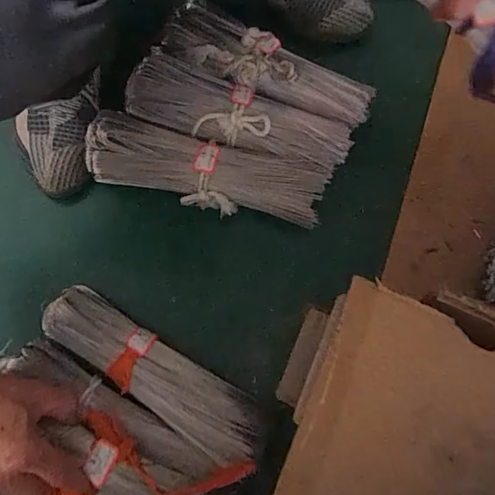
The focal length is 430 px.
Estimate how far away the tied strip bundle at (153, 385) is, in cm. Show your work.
Endpoints: (54, 298), (258, 453)
Real span ≈ 26.5 cm
Span in the image = sqrt((258 - 54)^2 + (453 - 298)^2) = 256 px
Distance from the camera = focal length * real span / span in the image = 430 * 26.5 / 256 = 44.5 cm
